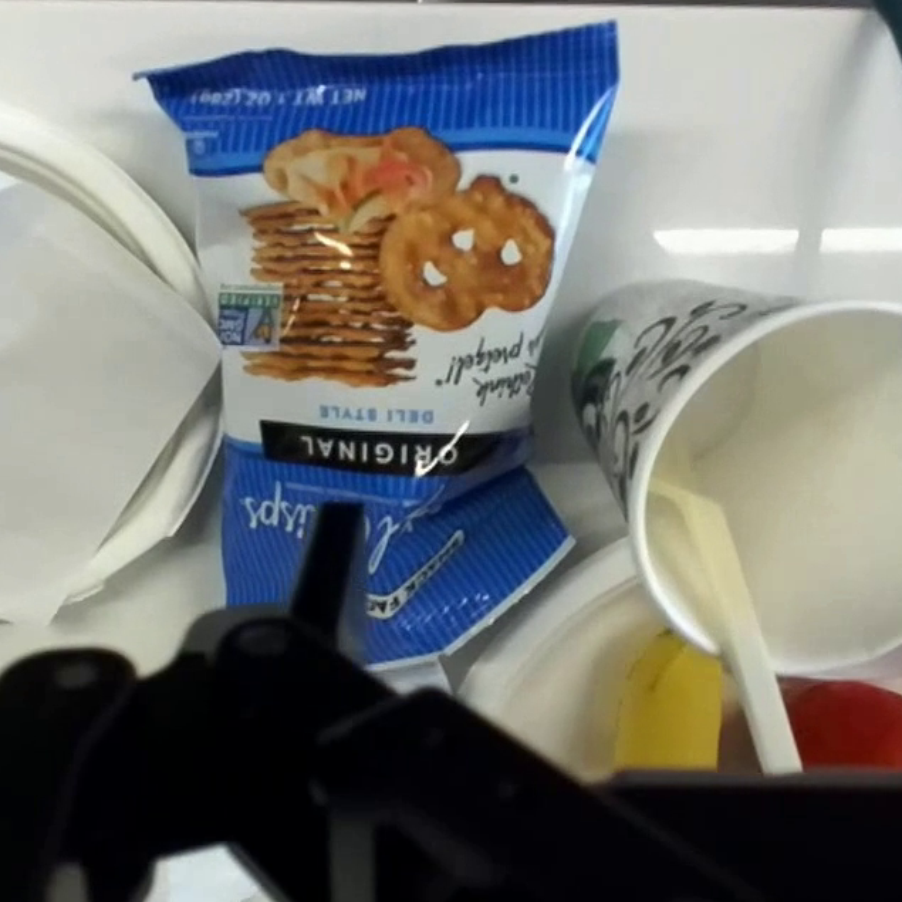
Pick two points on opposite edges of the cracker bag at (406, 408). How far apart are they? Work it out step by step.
Real span ≈ 16.2 cm
Opposite edges: (378, 56), (427, 659)
Apparent span = √((427 - 378)² + (659 - 56)²) = 605 px
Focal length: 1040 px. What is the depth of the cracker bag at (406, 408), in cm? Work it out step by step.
Depth = focal length × real span / apparent span = 1040 × 16.2 / 605 = 27.8 cm
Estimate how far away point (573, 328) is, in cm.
32.5
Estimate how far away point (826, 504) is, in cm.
28.0
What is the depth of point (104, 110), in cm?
28.5
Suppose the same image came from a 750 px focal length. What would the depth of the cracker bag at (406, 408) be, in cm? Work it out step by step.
Depth = focal length × real span / apparent span = 750 × 16.2 / 605 = 20.1 cm
